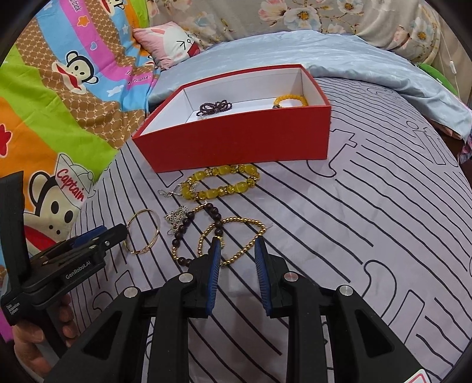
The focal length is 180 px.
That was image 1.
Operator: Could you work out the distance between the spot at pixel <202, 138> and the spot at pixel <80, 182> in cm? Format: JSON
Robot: {"estimate_cm": 31.0}
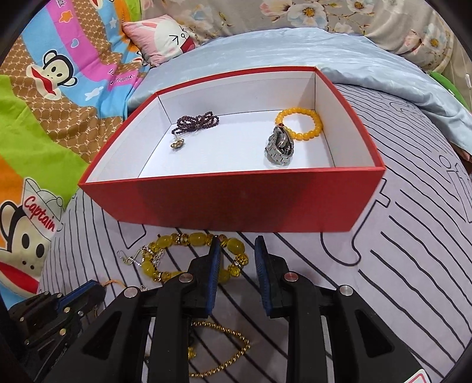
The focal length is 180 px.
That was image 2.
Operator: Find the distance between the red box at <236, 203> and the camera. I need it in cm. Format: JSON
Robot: {"estimate_cm": 10.3}
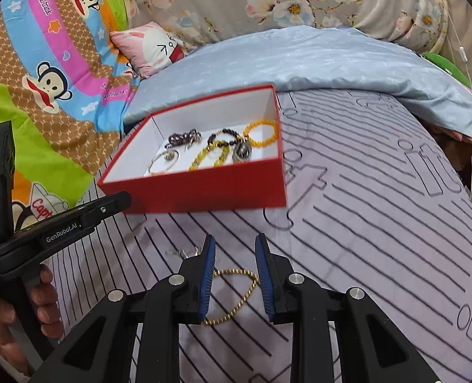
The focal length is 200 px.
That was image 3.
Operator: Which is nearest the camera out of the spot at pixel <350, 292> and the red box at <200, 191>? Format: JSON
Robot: {"estimate": "spot at pixel <350, 292>"}
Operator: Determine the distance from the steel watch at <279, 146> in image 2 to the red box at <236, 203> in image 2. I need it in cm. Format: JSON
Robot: {"estimate_cm": 8.8}
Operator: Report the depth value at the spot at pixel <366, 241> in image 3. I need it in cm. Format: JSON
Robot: {"estimate_cm": 15.5}
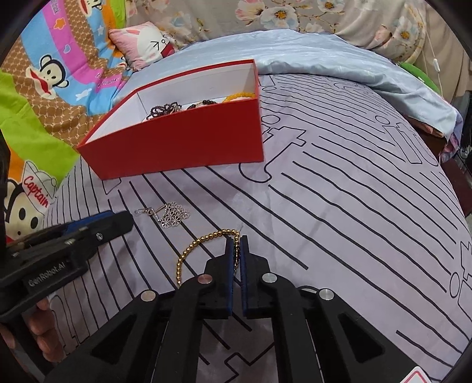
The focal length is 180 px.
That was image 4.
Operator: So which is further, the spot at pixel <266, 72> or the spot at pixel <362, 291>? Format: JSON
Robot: {"estimate": "spot at pixel <266, 72>"}
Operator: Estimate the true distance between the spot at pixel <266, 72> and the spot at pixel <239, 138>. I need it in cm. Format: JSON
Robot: {"estimate_cm": 30.1}
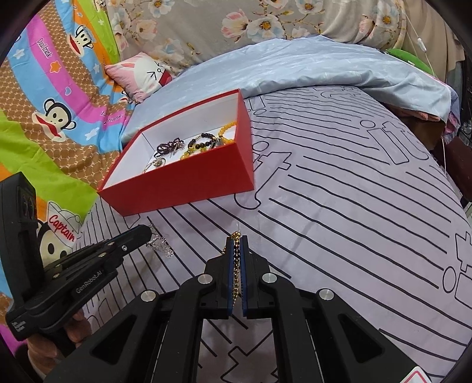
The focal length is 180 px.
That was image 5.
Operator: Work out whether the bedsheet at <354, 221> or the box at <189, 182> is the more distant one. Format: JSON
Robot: {"estimate": "box"}
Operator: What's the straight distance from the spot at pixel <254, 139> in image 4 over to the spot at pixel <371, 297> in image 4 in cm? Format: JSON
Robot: {"estimate_cm": 15.8}
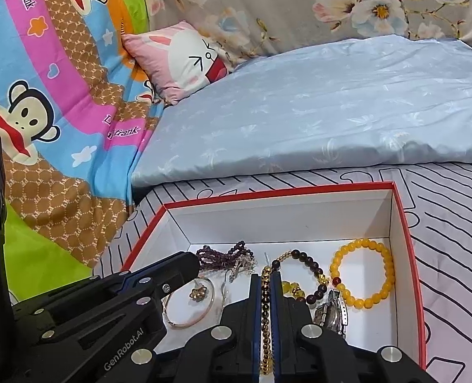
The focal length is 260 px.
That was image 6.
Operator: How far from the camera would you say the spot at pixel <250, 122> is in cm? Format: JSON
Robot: {"estimate_cm": 45.5}
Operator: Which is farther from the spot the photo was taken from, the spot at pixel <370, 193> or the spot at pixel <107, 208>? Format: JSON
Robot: {"estimate": "spot at pixel <107, 208>"}
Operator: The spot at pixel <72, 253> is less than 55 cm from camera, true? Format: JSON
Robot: {"estimate": true}
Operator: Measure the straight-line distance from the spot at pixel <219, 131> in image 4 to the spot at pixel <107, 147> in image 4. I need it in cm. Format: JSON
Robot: {"estimate_cm": 13.1}
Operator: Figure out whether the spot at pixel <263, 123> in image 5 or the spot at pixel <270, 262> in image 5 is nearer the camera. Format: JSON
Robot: {"estimate": "spot at pixel <270, 262> in image 5"}
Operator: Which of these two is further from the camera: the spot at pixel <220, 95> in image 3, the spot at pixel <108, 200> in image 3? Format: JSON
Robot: {"estimate": "spot at pixel <220, 95> in image 3"}
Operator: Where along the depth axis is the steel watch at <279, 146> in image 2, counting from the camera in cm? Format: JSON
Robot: {"estimate_cm": 16.2}
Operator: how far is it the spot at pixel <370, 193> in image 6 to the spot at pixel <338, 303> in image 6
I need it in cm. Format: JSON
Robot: {"estimate_cm": 9.1}
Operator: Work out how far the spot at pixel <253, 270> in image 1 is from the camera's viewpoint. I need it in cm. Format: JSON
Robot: {"estimate_cm": 13.8}
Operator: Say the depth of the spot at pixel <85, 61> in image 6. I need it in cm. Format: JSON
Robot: {"estimate_cm": 58.8}
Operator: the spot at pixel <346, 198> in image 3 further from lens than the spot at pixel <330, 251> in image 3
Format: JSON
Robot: {"estimate": true}
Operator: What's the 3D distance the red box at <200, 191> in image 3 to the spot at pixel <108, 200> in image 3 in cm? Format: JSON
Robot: {"estimate_cm": 9.1}
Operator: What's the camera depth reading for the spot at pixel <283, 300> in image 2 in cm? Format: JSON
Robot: {"estimate_cm": 6.4}
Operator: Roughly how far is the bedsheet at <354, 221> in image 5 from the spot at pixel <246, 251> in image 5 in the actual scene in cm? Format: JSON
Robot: {"estimate_cm": 11.2}
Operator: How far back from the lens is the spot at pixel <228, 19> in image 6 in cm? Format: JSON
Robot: {"estimate_cm": 90.6}
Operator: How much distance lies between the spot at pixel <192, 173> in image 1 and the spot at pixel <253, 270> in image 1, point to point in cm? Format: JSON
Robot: {"estimate_cm": 14.3}
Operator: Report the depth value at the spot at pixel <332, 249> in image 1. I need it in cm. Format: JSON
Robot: {"estimate_cm": 12.9}
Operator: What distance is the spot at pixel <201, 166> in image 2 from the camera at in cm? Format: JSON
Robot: {"estimate_cm": 19.0}
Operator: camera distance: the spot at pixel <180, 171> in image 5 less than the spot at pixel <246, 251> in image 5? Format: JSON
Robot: {"estimate": false}
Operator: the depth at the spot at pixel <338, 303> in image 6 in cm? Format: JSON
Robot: {"estimate_cm": 16.7}
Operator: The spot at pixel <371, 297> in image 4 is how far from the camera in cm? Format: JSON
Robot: {"estimate_cm": 8.6}
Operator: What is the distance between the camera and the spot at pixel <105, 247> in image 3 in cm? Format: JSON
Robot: {"estimate_cm": 23.2}
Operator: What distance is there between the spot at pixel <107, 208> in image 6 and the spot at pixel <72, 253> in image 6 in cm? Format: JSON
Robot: {"estimate_cm": 11.2}
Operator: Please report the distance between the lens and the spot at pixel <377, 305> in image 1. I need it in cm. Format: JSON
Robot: {"estimate_cm": 9.0}
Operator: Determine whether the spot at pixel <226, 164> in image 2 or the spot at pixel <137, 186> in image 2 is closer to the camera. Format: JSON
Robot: {"estimate": "spot at pixel <137, 186> in image 2"}
